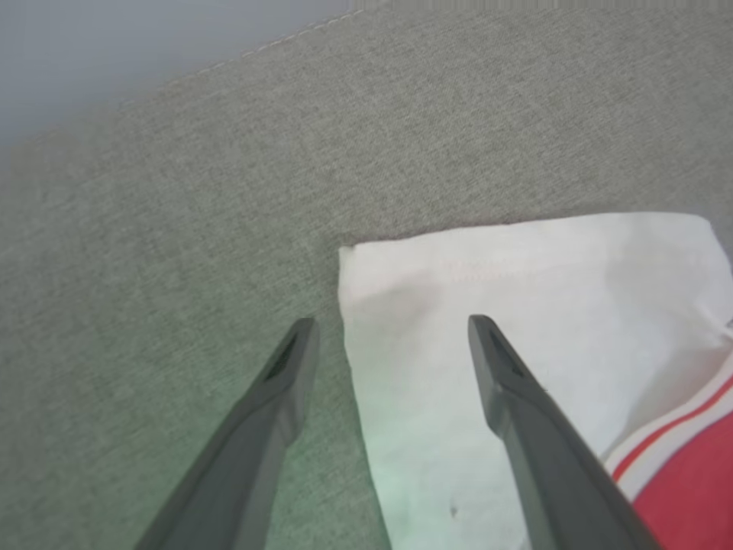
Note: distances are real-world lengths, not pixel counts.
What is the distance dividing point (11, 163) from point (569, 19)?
27.3 cm

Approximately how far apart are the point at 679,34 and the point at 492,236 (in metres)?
0.173

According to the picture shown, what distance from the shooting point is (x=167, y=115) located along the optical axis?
16.6cm

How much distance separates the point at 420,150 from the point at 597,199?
0.282 feet

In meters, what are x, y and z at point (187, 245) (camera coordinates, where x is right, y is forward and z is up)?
(-0.071, 0.155, 0.012)

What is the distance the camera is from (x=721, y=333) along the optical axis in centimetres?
15.1

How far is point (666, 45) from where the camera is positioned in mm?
183

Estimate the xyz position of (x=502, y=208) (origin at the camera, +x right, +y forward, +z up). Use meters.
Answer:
(0.061, 0.161, 0.030)

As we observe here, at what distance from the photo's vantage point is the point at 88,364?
14.6 cm

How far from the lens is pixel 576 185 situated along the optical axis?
164 mm

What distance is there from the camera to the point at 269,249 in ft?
0.509

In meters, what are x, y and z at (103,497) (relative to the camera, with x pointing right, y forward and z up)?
(-0.093, 0.139, -0.079)

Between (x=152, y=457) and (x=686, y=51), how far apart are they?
321mm

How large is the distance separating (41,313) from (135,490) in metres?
0.075

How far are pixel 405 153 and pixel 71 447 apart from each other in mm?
171

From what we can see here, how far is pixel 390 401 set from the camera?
14.6 centimetres

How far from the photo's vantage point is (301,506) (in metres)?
0.140

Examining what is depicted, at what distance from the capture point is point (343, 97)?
0.170 m
